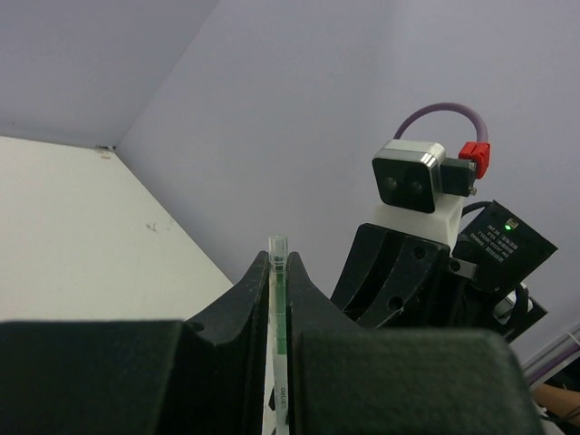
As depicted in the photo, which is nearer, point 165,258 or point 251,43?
point 165,258

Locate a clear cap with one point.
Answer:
(278, 245)

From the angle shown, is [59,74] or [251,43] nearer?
[59,74]

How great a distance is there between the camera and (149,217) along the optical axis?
0.78 meters

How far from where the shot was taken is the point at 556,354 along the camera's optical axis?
2.135 ft

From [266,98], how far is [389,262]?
0.68 metres

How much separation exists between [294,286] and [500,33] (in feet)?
2.57

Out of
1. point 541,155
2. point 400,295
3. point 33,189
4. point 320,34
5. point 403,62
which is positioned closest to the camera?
point 400,295

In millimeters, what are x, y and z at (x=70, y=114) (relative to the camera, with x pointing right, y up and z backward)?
(-486, 227, -753)

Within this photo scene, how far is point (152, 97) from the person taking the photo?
0.90m

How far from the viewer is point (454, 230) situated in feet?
0.74

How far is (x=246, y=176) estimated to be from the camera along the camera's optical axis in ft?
2.76

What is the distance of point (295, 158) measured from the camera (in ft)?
2.64

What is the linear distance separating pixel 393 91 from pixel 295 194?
30.1 centimetres

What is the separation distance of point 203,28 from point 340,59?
35.3 centimetres

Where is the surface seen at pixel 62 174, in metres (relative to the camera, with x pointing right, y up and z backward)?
(-0.448, 0.088, -0.674)

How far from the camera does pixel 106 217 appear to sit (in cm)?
66.9

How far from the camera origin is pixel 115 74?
30.05 inches
